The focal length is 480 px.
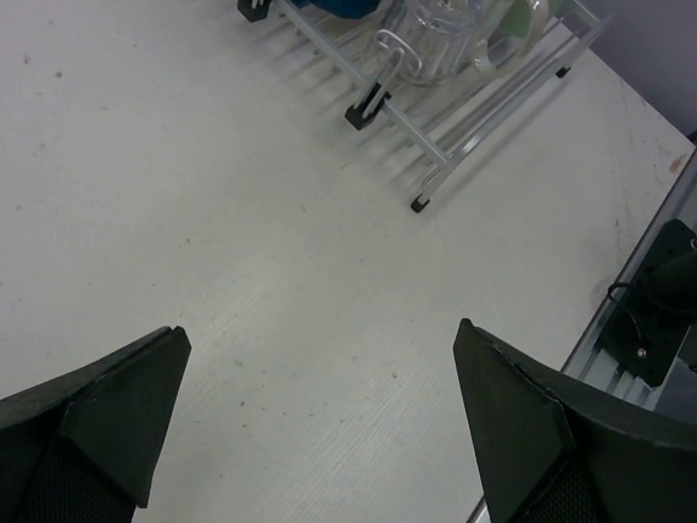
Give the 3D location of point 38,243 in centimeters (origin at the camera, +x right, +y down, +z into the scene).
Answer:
(-22.7, -1.3, 34.2)

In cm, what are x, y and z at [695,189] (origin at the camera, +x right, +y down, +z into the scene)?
(42.4, -8.8, 58.5)

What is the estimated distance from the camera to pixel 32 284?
0.331m

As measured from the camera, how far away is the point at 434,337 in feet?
1.352

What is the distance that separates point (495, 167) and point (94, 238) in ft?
1.265

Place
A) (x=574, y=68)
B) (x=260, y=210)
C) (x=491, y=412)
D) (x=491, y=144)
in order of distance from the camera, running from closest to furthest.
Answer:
(x=491, y=412), (x=260, y=210), (x=491, y=144), (x=574, y=68)

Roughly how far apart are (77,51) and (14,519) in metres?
0.439

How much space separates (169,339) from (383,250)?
0.302 m

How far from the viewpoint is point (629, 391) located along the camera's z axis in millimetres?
448

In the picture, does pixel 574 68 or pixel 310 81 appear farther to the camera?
pixel 574 68

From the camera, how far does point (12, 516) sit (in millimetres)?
73

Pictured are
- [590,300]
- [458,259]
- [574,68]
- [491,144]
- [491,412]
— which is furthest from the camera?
[574,68]

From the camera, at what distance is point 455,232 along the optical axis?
0.458 metres

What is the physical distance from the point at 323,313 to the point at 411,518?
6.70 inches

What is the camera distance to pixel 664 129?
0.616 metres

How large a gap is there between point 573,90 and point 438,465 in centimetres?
47.4

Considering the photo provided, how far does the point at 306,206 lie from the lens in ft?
1.375

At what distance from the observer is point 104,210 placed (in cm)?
36.5

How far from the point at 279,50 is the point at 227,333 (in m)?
0.287

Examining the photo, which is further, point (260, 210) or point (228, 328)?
point (260, 210)

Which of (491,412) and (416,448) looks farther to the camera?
(416,448)

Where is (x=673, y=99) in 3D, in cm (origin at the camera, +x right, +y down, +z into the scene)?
(43.8, -21.8, 64.7)

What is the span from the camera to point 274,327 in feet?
1.222
